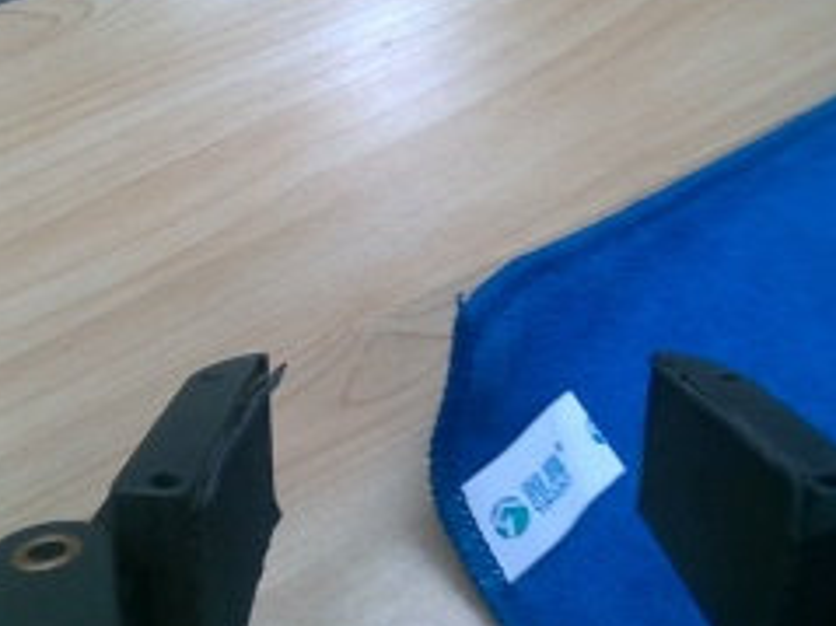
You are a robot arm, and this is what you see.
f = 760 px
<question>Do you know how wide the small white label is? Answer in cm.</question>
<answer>2.0 centimetres.</answer>
